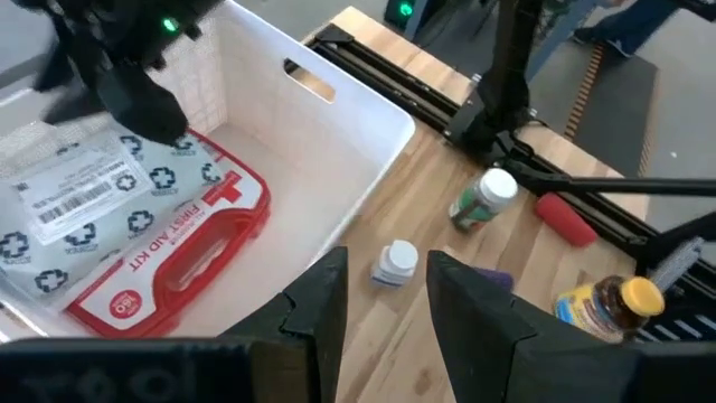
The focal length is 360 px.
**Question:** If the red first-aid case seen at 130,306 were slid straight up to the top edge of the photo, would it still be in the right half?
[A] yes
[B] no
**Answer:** B

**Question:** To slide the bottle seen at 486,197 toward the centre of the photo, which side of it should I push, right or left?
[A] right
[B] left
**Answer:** A

